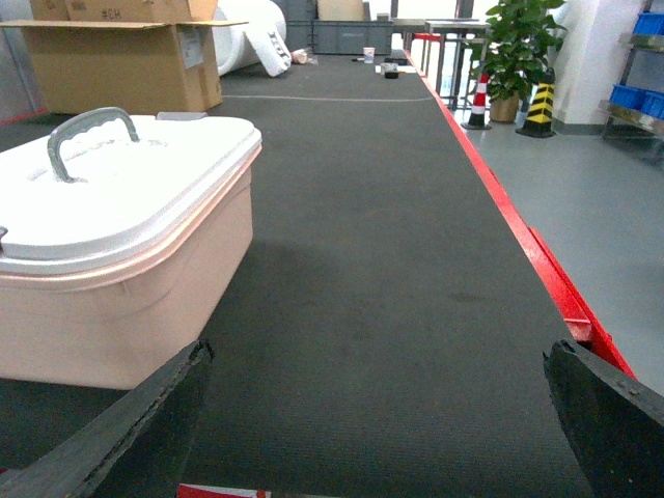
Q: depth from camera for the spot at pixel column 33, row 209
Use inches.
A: roughly 11.8in
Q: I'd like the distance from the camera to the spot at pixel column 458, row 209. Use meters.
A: roughly 0.707m
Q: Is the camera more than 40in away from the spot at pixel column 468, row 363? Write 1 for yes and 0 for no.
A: 0
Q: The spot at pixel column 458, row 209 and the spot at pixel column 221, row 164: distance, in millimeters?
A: roughly 440mm
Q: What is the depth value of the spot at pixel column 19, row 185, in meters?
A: roughly 0.341m
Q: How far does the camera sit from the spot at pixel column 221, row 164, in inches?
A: roughly 16.0in
